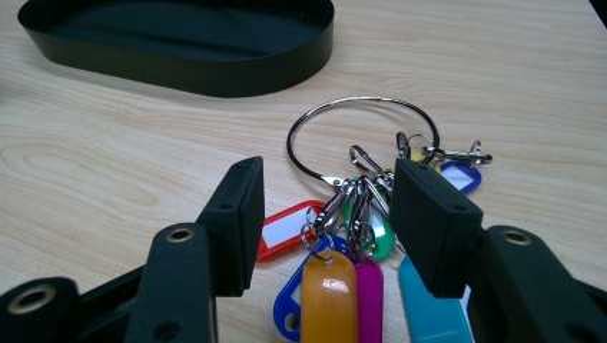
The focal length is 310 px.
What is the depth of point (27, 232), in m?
0.16
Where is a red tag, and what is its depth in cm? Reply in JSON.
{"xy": [281, 232], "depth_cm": 15.0}
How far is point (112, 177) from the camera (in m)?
0.18
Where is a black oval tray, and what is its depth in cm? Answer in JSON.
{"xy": [226, 49], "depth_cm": 28.0}
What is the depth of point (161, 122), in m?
0.21
